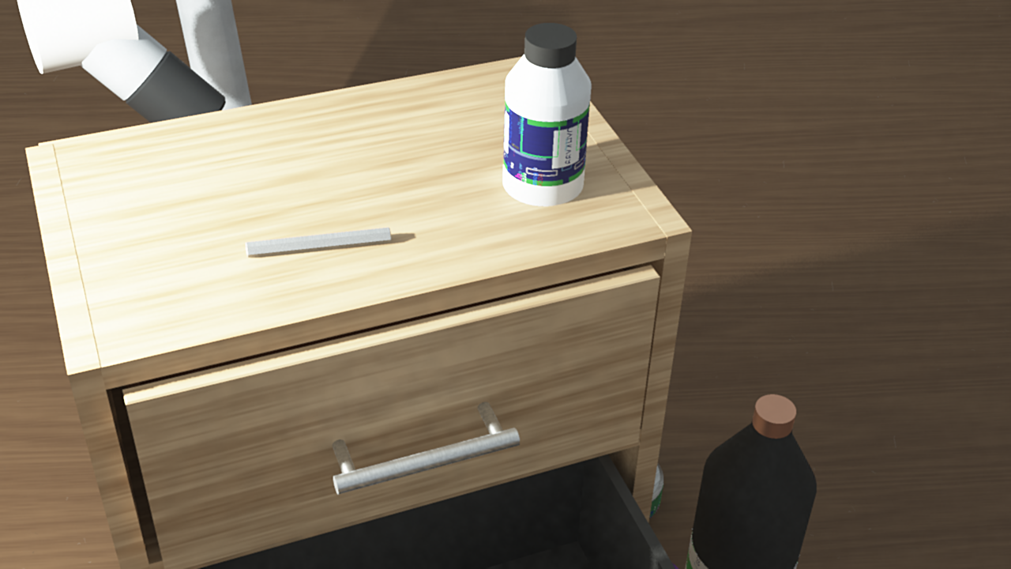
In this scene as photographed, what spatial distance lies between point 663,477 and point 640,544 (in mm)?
394

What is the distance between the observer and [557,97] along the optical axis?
757 mm

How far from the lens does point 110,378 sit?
2.283ft

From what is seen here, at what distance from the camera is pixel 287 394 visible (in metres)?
0.734

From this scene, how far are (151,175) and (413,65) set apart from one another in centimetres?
112.9

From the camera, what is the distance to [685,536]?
1268 millimetres

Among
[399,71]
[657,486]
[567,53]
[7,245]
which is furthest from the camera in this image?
[399,71]

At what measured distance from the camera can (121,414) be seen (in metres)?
0.892

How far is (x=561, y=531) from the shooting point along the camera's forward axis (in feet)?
3.312

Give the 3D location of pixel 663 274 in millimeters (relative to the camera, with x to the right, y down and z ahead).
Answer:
(97, -6, 803)

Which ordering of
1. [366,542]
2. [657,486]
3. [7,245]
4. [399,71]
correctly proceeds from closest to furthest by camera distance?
[366,542] → [657,486] → [7,245] → [399,71]

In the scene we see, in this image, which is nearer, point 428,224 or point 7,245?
point 428,224

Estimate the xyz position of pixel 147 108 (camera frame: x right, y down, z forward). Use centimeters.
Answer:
(-30.4, -14.9, 110.9)

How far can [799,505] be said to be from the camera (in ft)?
3.251

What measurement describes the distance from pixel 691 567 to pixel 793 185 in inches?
30.13

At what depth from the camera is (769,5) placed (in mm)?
2080

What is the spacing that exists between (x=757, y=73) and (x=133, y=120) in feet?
2.937

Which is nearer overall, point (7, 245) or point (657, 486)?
point (657, 486)

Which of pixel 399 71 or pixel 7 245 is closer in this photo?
pixel 7 245

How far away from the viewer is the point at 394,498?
82.5cm

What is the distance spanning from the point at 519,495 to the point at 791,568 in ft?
0.805

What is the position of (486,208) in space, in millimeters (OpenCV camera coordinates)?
(-12, -47, 802)

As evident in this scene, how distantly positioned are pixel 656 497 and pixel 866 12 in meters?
1.112
